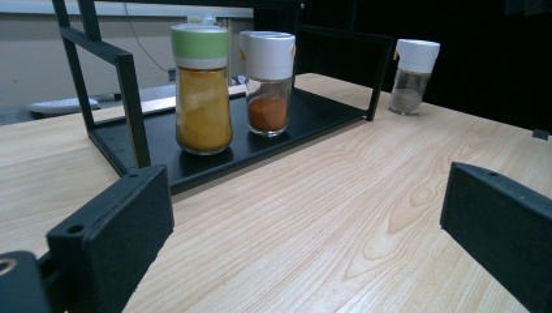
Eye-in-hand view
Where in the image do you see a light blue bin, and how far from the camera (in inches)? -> I can't answer that: there isn't a light blue bin in the photo.
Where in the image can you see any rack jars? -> (202, 91)
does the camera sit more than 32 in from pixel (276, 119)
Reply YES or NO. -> NO
